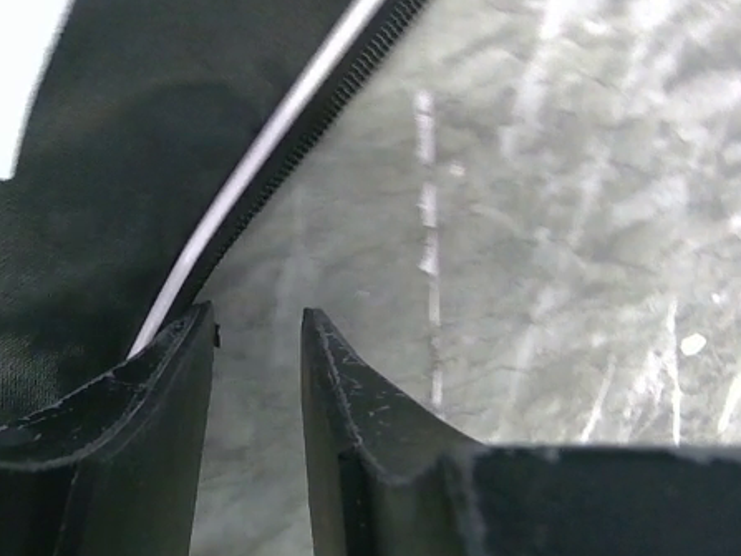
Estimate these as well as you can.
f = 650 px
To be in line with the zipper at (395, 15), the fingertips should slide 3.2 centimeters to the right.
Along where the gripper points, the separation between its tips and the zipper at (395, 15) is 5.8 centimeters.
